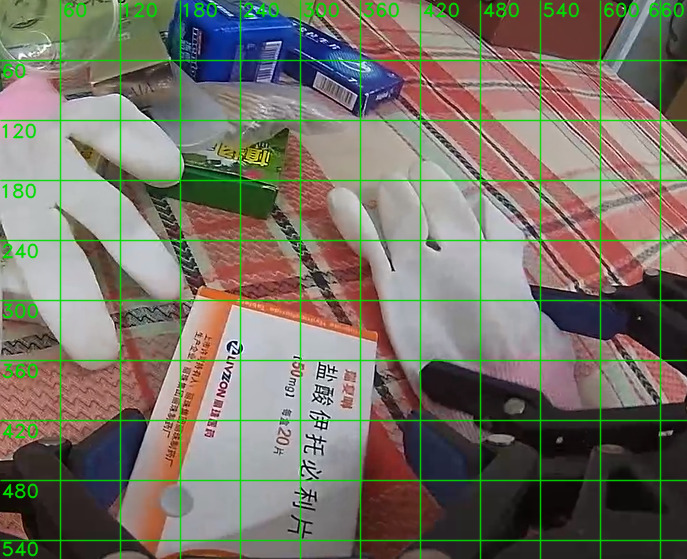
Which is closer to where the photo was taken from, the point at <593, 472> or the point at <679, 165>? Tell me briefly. The point at <593, 472>, it seems.
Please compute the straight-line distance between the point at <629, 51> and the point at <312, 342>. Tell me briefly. About 122.0 centimeters, straight-line.
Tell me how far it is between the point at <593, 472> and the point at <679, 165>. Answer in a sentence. They're about 61.8 centimeters apart.
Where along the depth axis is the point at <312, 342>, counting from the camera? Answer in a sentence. Its depth is about 16.0 centimeters.
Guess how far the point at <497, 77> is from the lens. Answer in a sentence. The depth is 46.0 centimeters.
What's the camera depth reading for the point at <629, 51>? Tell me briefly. Close to 98.3 centimeters.
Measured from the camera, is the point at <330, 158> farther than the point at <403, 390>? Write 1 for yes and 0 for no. 1
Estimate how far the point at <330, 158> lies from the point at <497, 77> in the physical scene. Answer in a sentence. It's about 27.5 centimeters.
